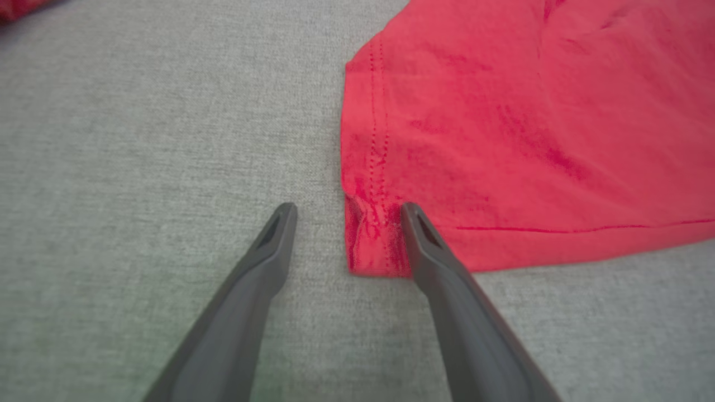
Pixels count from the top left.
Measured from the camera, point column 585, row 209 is 11 cm away.
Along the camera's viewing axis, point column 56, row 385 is 7 cm out.
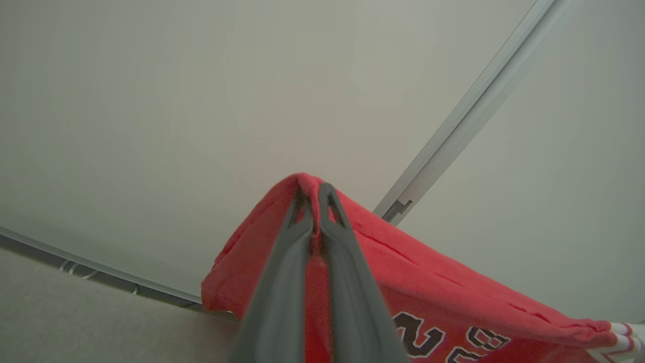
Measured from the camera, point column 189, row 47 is 35 cm away.
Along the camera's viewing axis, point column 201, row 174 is 41 cm out.
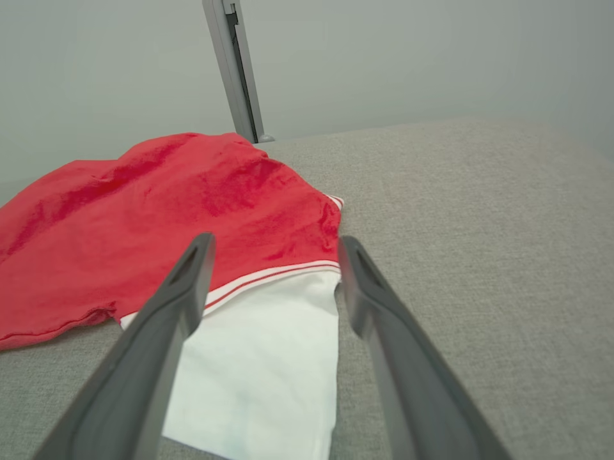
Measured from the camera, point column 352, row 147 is 38 cm away.
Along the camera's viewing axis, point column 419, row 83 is 64 cm out.
